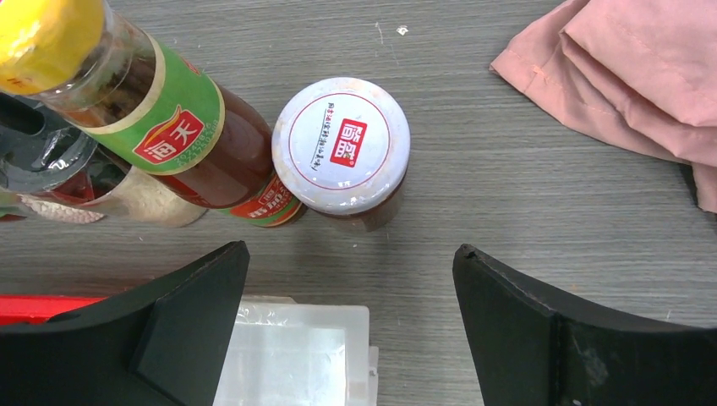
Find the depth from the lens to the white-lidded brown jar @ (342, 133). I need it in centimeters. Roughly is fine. 16
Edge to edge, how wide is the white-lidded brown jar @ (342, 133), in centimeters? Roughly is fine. 6
